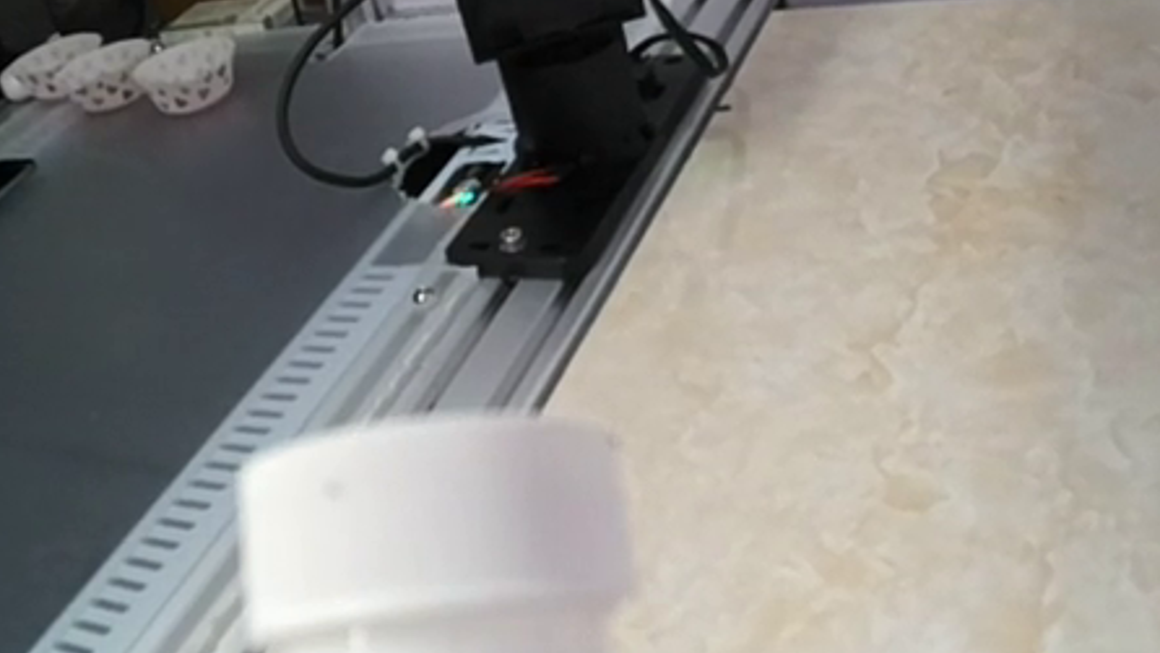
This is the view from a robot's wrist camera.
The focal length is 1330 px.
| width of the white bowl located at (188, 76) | 6.0 cm. |
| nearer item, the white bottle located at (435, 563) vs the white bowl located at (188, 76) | The white bottle. |
